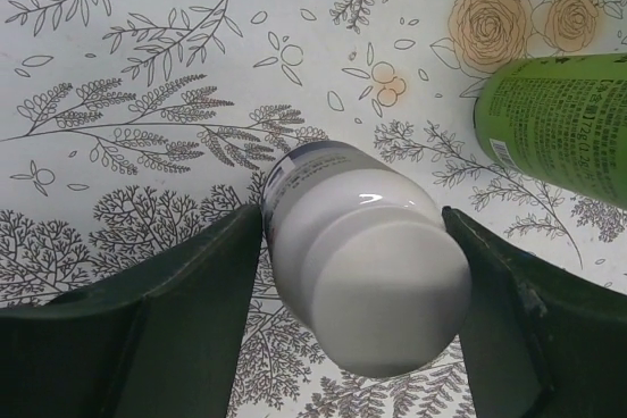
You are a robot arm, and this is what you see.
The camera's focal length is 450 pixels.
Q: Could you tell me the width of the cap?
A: 0.038 m
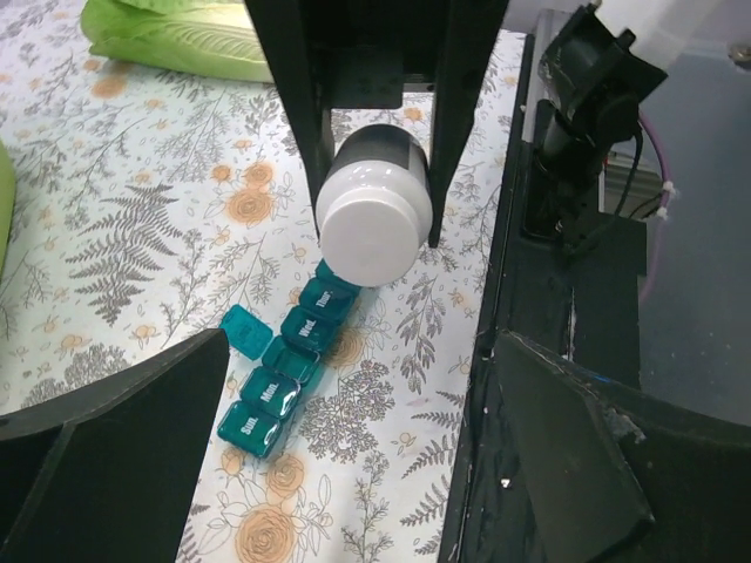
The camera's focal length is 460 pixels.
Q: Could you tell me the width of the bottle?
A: 0.048 m
